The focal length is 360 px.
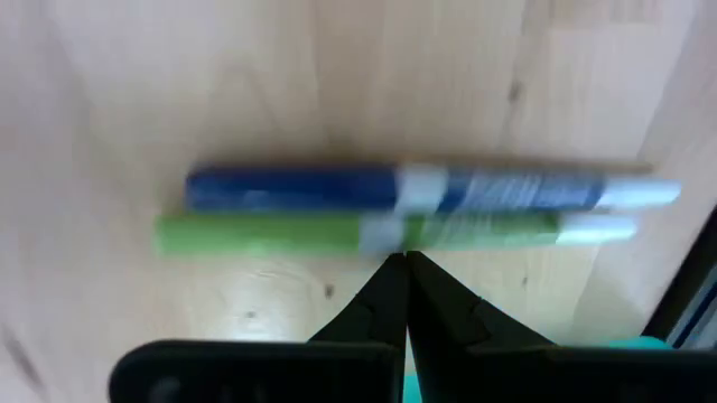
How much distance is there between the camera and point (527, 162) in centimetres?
10.2

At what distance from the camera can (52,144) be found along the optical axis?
7.5 centimetres

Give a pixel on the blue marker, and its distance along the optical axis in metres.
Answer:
(426,189), 0.092 metres

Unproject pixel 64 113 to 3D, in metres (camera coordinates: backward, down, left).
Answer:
(-0.072, -0.019, 0.060)

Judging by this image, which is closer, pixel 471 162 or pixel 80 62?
pixel 80 62

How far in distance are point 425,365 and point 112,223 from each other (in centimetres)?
7.9

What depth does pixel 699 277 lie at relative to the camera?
151 mm

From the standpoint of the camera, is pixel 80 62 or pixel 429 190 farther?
pixel 429 190

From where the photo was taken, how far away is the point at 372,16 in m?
0.074

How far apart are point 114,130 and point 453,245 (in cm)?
9.1

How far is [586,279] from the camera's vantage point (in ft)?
0.447

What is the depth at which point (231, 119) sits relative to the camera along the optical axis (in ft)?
0.261

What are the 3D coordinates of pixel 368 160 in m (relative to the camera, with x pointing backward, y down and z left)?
(-0.092, -0.011, -0.002)

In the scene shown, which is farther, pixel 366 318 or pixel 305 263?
pixel 305 263

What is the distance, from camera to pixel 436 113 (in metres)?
0.089

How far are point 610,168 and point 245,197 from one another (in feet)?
0.349

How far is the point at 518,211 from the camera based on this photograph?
105 mm

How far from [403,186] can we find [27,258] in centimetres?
9.3
